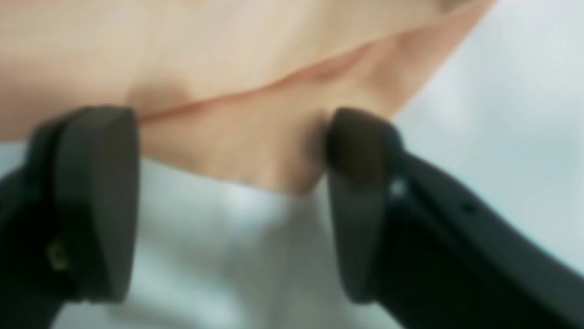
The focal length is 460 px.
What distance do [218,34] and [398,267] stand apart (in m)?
0.078

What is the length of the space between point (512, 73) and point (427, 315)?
0.081m

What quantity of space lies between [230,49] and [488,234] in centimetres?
8.1

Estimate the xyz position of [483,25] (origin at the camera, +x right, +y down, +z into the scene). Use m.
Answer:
(0.051, -0.038, 0.134)

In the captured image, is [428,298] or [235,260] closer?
[428,298]

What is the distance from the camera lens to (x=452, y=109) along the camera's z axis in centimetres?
13.4

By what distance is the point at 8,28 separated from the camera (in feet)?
0.429

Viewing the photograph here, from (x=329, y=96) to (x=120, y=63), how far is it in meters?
0.061

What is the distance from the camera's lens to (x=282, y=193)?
13.0cm

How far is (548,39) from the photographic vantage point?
133 millimetres

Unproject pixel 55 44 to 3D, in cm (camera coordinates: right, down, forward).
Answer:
(-7.0, -3.6, 12.8)

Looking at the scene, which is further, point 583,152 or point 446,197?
point 583,152

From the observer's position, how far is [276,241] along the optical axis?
13.1 centimetres

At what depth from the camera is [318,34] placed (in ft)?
0.420

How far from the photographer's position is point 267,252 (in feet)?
0.428

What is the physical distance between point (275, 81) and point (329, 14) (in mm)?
23

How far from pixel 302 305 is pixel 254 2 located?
0.278 ft

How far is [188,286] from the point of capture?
13.0 cm

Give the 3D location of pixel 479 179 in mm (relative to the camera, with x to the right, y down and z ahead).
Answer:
(50, 4, 132)

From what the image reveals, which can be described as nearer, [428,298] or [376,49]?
[428,298]

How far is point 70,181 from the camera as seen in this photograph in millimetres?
74
